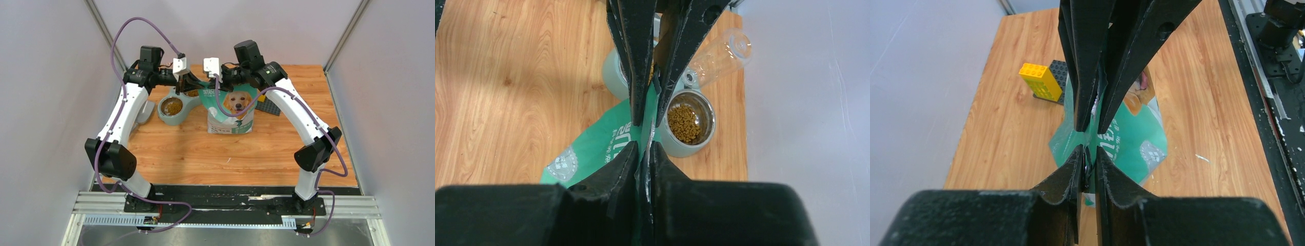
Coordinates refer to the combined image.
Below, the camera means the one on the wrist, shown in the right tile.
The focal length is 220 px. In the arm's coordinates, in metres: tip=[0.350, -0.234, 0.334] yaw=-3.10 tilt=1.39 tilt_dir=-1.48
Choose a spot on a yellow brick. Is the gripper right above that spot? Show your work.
Yellow brick: at (1041, 81)
Where the gripper would land: (1089, 151)
Gap right in the image ≈ -0.167 m
Gap up in the image ≈ 0.262 m
Image right, in the arm's axes = (cos(yaw), sin(yaw)) = (cos(-3.10), sin(-3.10)) = (-0.999, -0.042)
Image up, in the arm's axes = (-sin(yaw), cos(yaw)) = (0.042, -0.999)
Move = gap right × image right + gap up × image up = -0.167 × (-0.999, -0.042) + 0.262 × (0.042, -0.999) = (0.178, -0.255) m
Target = tip + move = (0.350, -0.234) + (0.178, -0.255) = (0.528, -0.489) m
Distance to move = √(0.178² + (-0.255)²) = 0.311 m
Lined up (within 0.02 m)? 0.311 ≥ 0.02, so no
